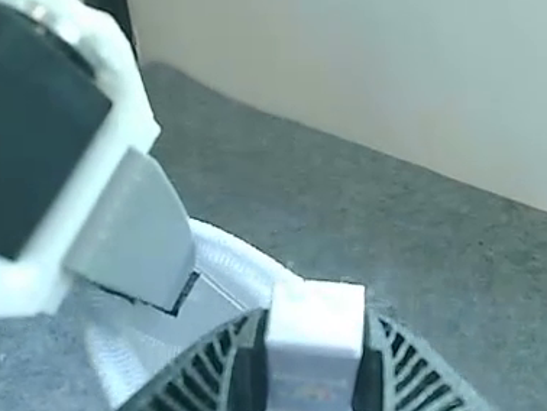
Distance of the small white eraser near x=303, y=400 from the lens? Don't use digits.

Twelve centimetres.

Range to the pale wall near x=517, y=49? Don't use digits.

Forty-three centimetres.

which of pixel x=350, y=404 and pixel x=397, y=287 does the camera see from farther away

Pixel x=397, y=287.

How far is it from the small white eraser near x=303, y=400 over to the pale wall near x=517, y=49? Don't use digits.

Thirty-eight centimetres.

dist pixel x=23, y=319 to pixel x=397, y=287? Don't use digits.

Twenty-four centimetres.

